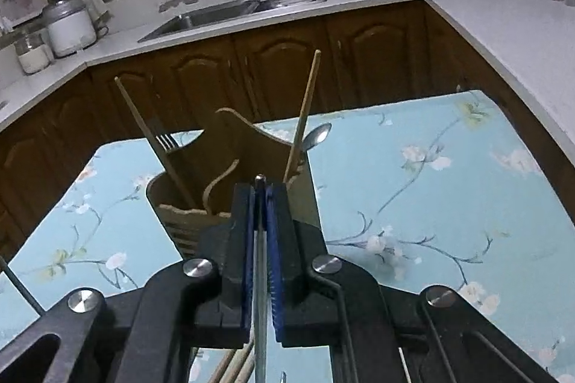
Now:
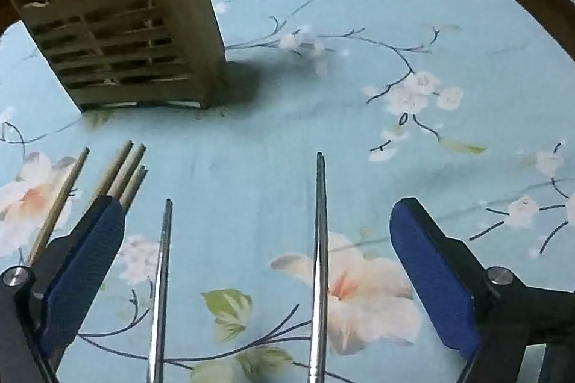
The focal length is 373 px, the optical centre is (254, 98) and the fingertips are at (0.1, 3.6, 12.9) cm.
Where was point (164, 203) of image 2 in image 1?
[281, 374]
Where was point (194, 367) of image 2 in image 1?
out of view
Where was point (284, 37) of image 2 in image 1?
[370, 238]
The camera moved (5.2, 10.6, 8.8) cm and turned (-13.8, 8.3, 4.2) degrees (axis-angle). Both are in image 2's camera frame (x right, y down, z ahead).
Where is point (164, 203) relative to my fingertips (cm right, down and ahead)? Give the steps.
Match in image 1: (281, 374)
Lens distortion: too large to triangulate
Depth ≈ 22.4 cm
Right of the camera ≈ -5.7 cm
Down from the camera ≈ 6.7 cm
Offset = (right, down, depth) − fingertips = (-5.7, 6.7, 22.4) − (0.1, 3.6, 12.9) = (-5.8, 3.1, 9.5) cm
Is that point where the fingertips would close? no
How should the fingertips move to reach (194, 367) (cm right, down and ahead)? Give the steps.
Match in image 1: out of view, so can't triangulate
Depth ≈ 14.1 cm
Right of the camera ≈ -2.8 cm
Down from the camera ≈ 12.8 cm
Offset = (right, down, depth) − fingertips = (-2.8, 12.8, 14.1) − (0.1, 3.6, 12.9) = (-2.9, 9.2, 1.2) cm
Is that point where the fingertips would close? no
